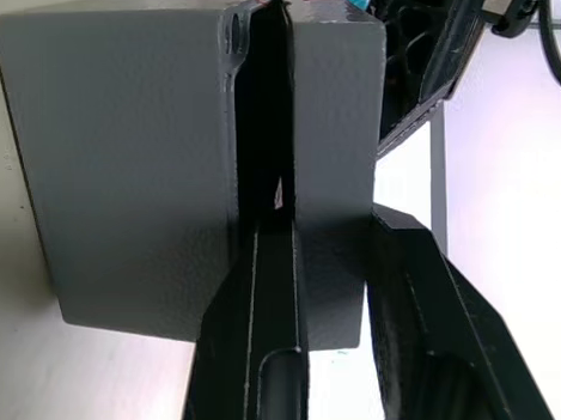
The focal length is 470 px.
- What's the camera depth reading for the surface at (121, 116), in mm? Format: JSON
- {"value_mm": 80}
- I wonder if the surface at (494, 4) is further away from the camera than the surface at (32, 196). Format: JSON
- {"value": true}
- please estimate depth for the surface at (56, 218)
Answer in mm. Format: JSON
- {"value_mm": 90}
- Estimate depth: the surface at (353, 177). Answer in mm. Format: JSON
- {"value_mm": 87}
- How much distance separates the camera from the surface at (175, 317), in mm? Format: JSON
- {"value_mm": 98}
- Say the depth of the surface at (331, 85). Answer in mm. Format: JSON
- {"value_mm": 80}
